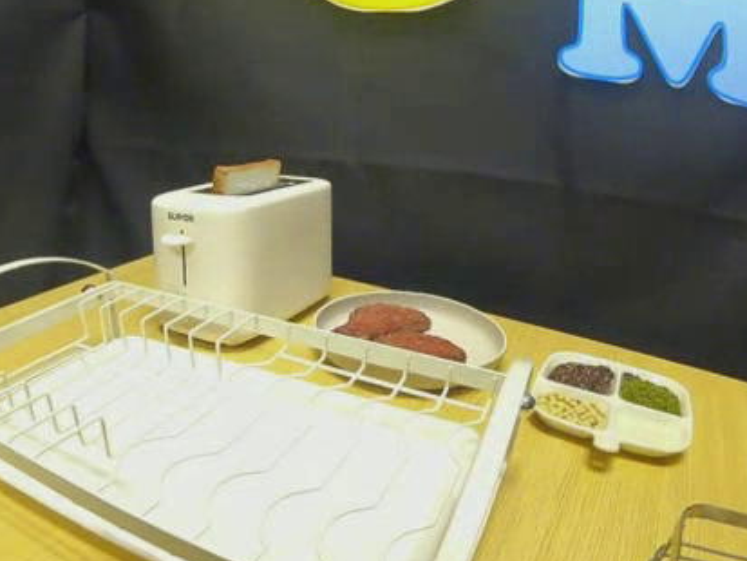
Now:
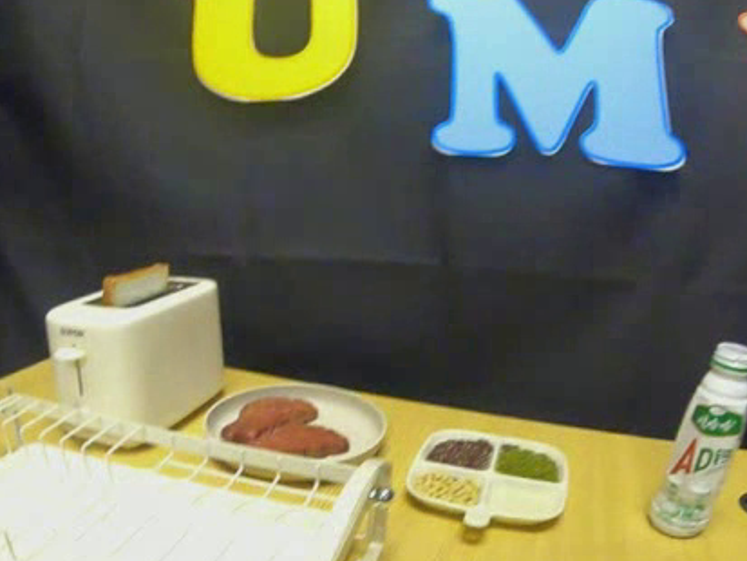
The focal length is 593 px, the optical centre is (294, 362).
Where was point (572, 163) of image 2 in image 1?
[700, 99]
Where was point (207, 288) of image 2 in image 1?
[320, 186]
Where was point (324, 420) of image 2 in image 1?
[438, 331]
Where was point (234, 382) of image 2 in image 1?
[341, 288]
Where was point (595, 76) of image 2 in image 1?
[723, 19]
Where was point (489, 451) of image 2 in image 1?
[610, 378]
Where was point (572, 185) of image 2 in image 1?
[698, 121]
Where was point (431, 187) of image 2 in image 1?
[553, 108]
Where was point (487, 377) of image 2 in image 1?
[604, 304]
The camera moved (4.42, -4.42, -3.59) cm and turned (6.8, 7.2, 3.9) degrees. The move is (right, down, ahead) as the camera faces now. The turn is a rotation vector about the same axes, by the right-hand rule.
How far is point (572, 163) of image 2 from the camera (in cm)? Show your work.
In image 1: (700, 99)
Lens distortion: too large to triangulate
Depth ≈ 68.4 cm
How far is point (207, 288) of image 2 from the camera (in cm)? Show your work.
In image 1: (320, 186)
Lens distortion: too large to triangulate
Depth ≈ 72.4 cm
